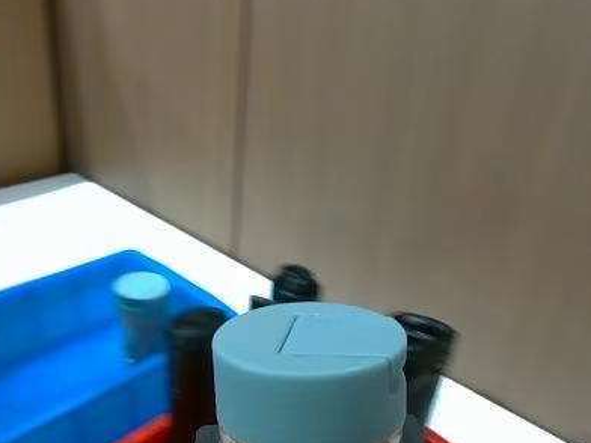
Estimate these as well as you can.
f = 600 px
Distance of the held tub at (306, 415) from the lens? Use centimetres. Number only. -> 11.5
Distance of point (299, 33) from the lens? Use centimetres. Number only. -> 61.3
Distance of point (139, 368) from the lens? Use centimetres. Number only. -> 45.9
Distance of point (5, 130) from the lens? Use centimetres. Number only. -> 88.1
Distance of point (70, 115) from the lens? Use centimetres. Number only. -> 93.3
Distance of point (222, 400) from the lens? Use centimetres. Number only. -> 12.7
